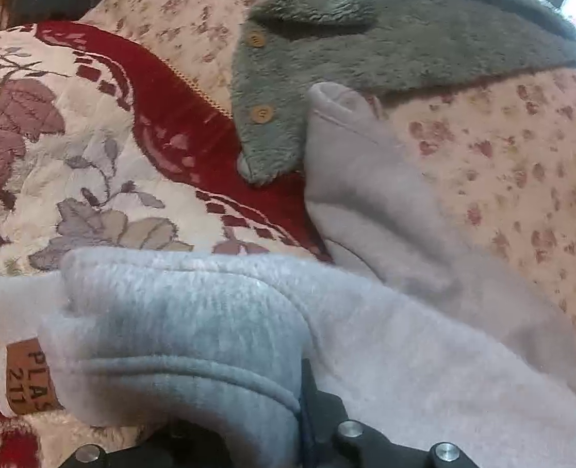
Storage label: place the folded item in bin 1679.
Q1. Compared with the spot located at x=372, y=42, is the point at x=100, y=441 closer to the camera?
A1. yes

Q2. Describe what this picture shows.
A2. A gripper at the bottom is holding a pale grey piece of cloth above a floral-patterned surface, with more grey fabric items lying behind it.

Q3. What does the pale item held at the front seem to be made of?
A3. Soft fabric

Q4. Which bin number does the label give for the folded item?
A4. Bin 1679

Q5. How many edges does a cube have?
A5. A cube has 12 edges.

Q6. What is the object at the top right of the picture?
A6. A grey-green garment or cloth

Q7. What's the straight distance from the point at x=100, y=441 over to the point at x=228, y=443? Tell me briefly.
A7. Estimated: 9.3 cm.

Q8. Estimate how far the spot located at x=372, y=42 lies from the point at x=257, y=37 in the physical scene. Tell me briefly.
A8. Roughly 15.7 cm.

